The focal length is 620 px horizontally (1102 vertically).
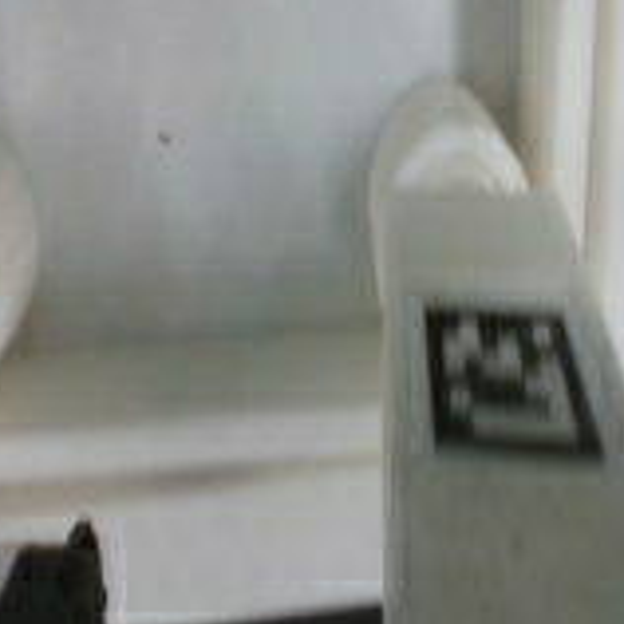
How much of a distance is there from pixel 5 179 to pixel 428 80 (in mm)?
99

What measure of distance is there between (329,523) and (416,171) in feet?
0.157

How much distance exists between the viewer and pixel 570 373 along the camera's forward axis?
8.8cm

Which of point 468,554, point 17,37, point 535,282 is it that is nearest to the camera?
point 468,554

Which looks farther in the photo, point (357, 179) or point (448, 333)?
point (357, 179)

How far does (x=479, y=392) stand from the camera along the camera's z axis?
0.086m

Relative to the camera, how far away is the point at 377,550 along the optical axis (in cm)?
14.1

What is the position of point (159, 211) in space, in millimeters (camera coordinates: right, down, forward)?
(-37, -14, 153)

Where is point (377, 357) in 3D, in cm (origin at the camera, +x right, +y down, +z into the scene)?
(1.6, 0.6, 15.0)

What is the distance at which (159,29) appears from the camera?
0.473ft

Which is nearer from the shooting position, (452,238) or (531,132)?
(452,238)

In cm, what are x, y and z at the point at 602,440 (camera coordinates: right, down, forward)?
(3.8, 0.9, 8.1)

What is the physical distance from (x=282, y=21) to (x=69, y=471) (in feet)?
0.243

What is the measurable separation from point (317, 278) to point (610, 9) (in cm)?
7.3

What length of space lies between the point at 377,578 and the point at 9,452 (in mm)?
83

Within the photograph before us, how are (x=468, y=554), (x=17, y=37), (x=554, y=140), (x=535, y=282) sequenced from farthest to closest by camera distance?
1. (x=17, y=37)
2. (x=554, y=140)
3. (x=535, y=282)
4. (x=468, y=554)

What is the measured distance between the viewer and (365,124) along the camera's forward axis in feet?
0.486

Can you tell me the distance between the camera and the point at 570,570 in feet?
0.234

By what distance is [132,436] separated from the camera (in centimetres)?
13.9

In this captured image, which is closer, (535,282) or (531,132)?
(535,282)

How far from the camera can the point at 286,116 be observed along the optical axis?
14.8 centimetres

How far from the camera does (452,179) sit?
12.7cm
